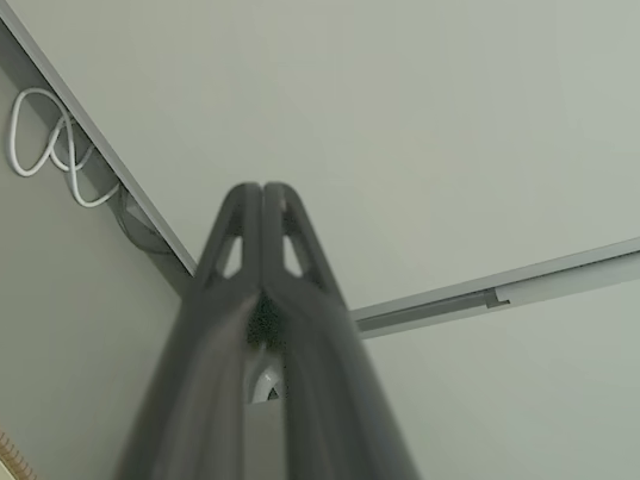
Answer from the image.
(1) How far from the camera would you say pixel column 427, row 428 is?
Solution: About 115.8 centimetres.
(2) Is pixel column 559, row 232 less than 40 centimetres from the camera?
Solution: no
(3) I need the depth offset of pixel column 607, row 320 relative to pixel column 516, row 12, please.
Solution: Pixel column 607, row 320 is farther by 30.3 centimetres.
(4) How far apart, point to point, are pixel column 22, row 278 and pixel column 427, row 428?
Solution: About 78.8 centimetres apart.
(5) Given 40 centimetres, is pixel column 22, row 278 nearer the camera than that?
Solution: no
